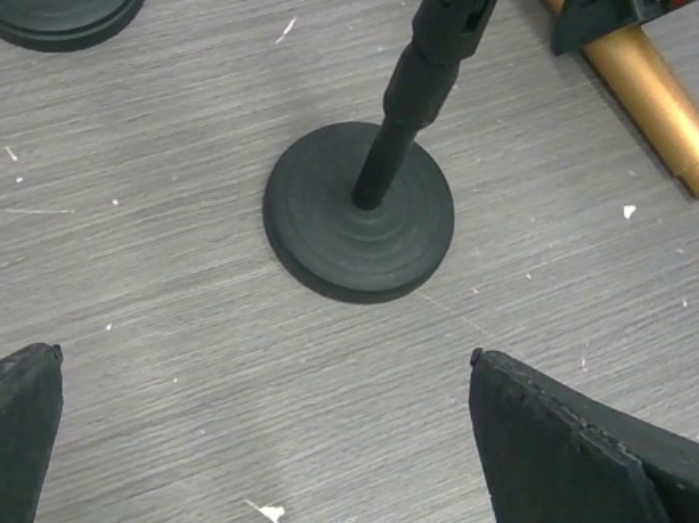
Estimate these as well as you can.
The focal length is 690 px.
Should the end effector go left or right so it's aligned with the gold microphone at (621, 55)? right
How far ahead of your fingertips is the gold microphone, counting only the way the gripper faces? 297 millimeters
